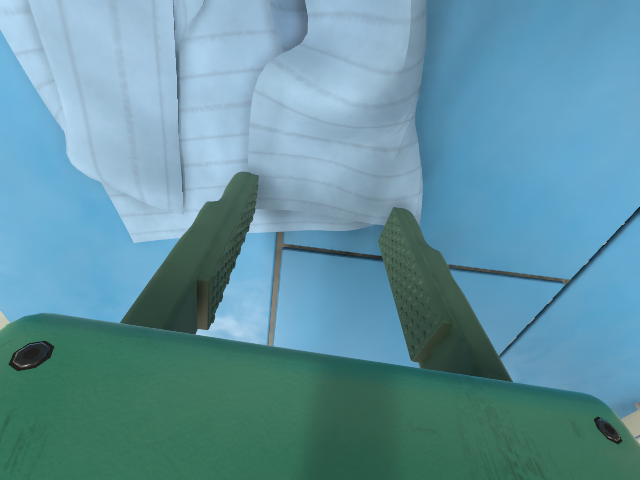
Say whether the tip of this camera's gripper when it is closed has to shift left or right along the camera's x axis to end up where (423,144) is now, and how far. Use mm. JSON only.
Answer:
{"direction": "right", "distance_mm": 55}

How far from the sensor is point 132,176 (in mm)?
146

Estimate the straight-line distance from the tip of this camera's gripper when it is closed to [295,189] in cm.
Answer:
2.0

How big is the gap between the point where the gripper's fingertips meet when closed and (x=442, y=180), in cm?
7.5

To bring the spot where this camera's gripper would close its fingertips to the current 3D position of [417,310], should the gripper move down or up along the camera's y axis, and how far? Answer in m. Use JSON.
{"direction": "down", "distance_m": 0.043}

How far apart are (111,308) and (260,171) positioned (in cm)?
19.2

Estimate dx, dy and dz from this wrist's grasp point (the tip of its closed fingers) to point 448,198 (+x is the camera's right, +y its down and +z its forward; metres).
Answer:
(0.077, -0.007, 0.026)

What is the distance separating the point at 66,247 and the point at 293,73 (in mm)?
202

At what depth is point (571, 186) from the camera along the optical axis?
6.54 inches

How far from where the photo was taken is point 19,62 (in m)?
0.128

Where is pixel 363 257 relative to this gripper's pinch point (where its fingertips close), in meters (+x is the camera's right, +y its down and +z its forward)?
(0.030, 0.032, 0.057)

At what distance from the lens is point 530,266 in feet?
0.668

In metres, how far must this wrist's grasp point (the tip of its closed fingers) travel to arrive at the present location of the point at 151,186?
0.096

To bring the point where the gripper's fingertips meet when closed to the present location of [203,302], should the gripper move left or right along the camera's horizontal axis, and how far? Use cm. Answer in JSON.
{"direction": "left", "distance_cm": 3.4}

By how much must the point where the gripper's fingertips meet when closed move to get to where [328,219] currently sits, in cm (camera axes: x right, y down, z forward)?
(0.4, 0.6, 2.8)

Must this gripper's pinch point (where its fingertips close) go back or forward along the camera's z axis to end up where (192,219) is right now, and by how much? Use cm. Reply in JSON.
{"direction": "forward", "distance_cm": 3.4}

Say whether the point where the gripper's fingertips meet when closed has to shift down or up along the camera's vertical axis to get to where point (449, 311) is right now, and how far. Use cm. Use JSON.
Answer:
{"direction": "down", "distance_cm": 4.1}

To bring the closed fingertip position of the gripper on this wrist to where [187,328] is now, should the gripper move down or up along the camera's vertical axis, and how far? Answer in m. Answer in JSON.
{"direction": "down", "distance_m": 0.042}

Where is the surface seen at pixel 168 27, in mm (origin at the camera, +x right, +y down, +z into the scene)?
(-65, -91, 119)

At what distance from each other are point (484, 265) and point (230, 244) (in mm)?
188
